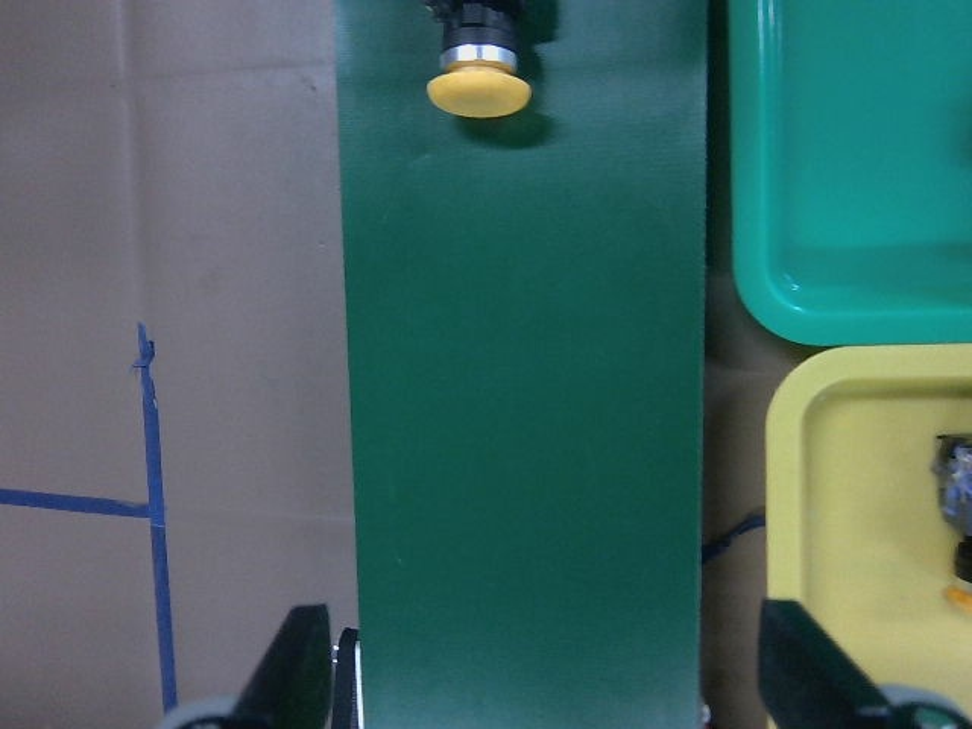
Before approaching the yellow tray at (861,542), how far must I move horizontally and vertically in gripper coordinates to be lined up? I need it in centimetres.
The gripper should go 16.5 cm to the right and 4.3 cm down.
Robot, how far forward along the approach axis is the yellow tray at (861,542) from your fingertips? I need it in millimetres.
Around 170 mm forward.
